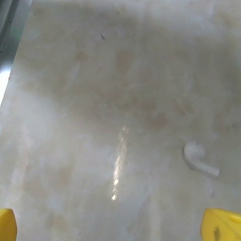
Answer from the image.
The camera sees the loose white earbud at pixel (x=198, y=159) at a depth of 7.3 in.
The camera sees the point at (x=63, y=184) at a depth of 6.8 in.
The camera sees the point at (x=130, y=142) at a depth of 7.4 in.
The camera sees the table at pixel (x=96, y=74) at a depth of 8.3 in.
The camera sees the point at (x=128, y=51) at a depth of 8.7 in.
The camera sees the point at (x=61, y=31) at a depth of 8.9 in.
